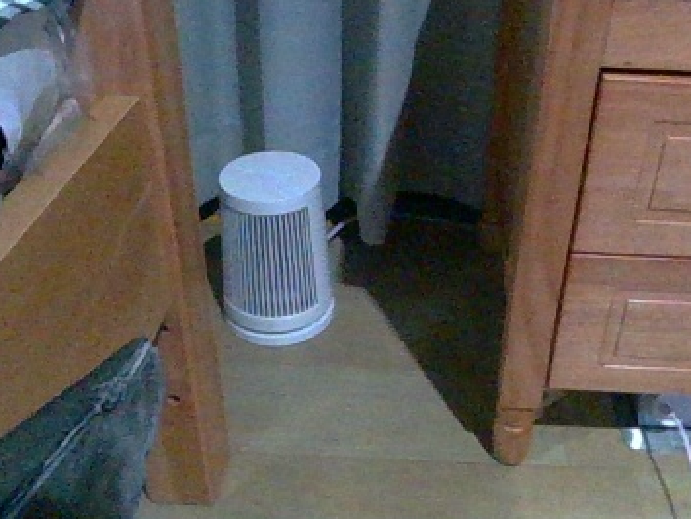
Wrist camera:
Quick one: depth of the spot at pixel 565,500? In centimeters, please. 70.6cm
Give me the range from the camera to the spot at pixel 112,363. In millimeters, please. 99mm
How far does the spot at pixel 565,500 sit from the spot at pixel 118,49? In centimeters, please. 53.6cm
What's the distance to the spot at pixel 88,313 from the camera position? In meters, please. 0.421m
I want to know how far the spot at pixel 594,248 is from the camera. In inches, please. 22.6in
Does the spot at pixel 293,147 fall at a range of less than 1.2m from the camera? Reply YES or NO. YES
